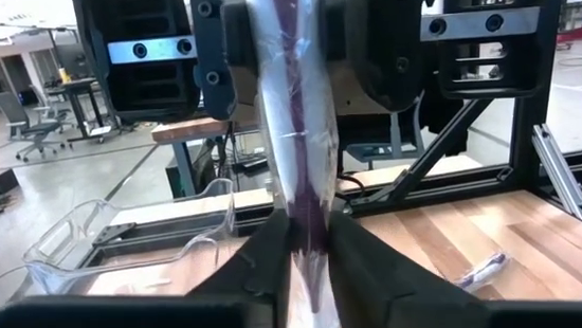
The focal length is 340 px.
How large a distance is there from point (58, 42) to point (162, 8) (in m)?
6.23

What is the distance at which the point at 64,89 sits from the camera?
16.625 ft

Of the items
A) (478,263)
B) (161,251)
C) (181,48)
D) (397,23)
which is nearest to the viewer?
(397,23)

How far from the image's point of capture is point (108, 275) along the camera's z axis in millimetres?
520

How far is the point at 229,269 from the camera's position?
0.219 feet

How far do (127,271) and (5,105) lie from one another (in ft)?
19.47

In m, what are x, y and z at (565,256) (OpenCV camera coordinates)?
(0.340, 0.115, 0.430)

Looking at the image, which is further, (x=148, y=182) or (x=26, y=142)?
(x=26, y=142)

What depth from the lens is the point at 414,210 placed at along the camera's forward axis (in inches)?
23.18

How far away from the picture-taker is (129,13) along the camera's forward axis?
0.14 meters

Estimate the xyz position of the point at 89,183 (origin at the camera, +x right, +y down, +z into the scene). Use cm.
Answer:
(-224.1, 21.8, 369.8)

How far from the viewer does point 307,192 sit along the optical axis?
90 millimetres

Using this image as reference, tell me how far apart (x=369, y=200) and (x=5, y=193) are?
183.65 inches

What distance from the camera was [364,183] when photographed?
2.242 feet

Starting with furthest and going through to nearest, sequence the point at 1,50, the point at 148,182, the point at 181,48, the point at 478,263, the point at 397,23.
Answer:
the point at 1,50 > the point at 148,182 > the point at 478,263 > the point at 181,48 > the point at 397,23

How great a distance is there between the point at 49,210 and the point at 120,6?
3.84 metres

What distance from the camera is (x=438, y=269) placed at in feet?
1.44

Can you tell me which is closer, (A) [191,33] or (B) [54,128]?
(A) [191,33]

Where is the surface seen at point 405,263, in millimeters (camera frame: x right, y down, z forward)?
(24, 21, 70)

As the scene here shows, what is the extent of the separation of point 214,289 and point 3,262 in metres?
3.26

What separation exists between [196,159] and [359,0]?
1813mm

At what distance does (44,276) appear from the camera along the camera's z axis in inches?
16.16

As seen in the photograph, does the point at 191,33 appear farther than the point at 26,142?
No
